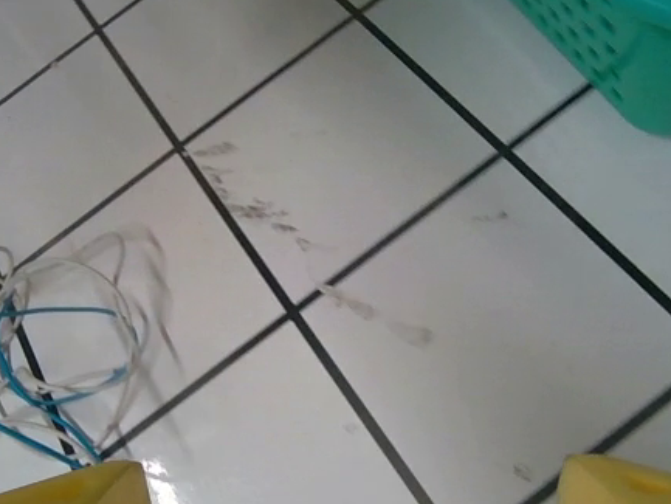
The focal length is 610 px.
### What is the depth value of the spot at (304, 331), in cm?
22.4 cm

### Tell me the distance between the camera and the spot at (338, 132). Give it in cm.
25.5 cm

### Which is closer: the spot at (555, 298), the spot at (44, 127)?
The spot at (555, 298)

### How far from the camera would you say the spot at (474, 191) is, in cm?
22.8 cm

